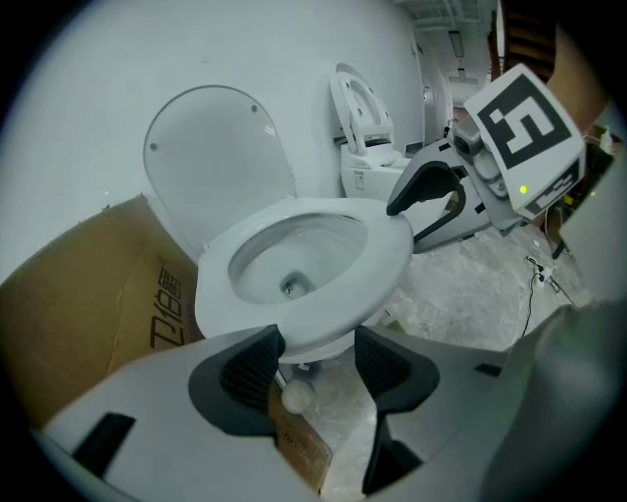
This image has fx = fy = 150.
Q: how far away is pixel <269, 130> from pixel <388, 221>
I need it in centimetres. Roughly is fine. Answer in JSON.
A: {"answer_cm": 41}
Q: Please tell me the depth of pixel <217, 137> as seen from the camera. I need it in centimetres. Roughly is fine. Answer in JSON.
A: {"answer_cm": 27}
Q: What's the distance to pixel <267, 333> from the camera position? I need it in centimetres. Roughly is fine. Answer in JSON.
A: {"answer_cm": 7}
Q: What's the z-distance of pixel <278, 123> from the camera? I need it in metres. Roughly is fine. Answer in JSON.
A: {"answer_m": 0.53}
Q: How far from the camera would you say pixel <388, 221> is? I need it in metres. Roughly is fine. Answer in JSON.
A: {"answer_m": 0.18}
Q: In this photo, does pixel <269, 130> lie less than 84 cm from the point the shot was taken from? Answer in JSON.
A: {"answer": true}
